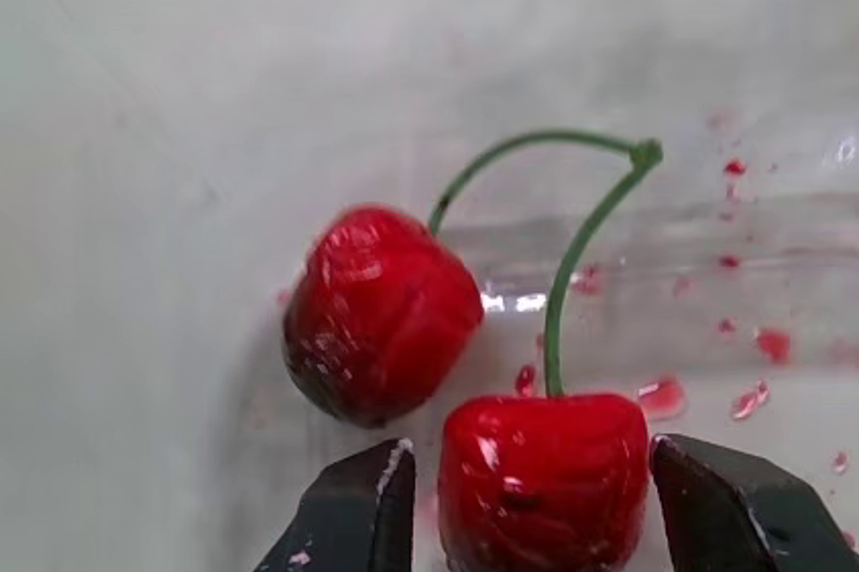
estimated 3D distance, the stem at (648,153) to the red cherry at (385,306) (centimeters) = 5
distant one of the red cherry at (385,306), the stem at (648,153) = stem
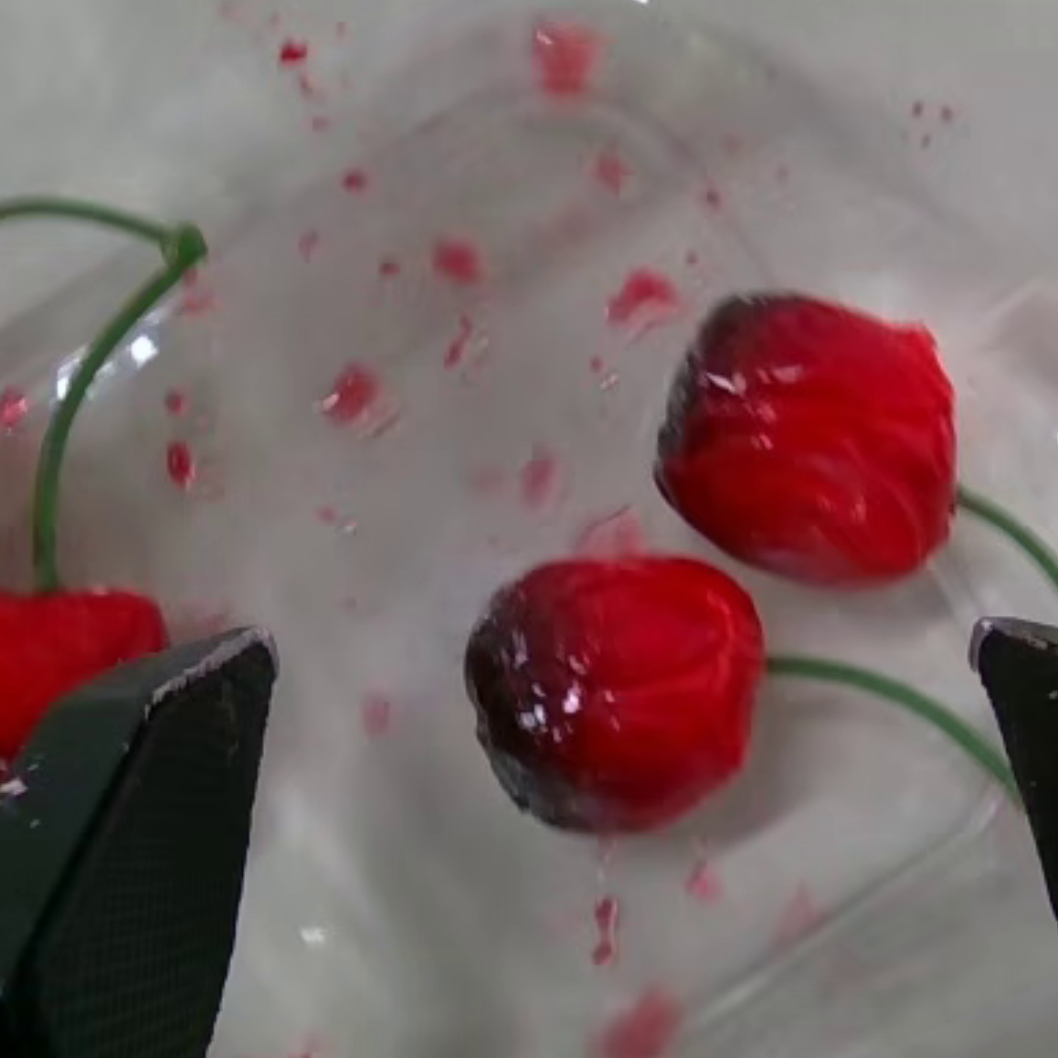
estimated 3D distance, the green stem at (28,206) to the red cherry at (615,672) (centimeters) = 9
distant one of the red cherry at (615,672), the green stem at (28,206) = green stem
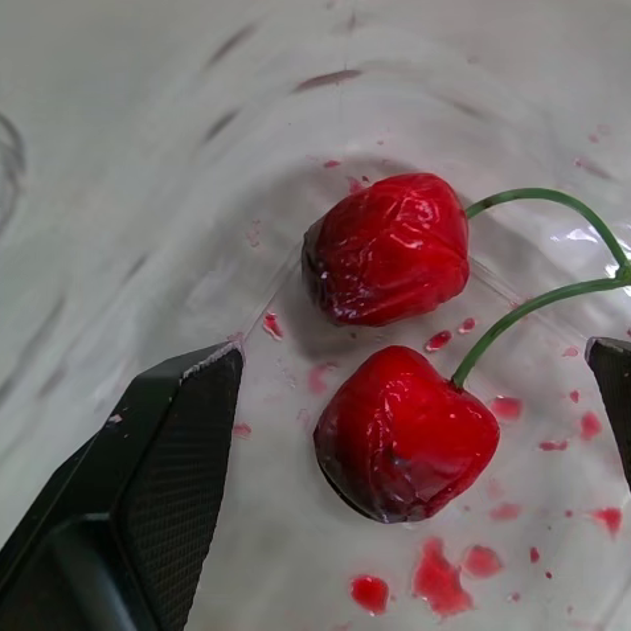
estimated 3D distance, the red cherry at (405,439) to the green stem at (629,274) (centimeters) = 6
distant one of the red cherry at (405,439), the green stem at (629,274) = green stem
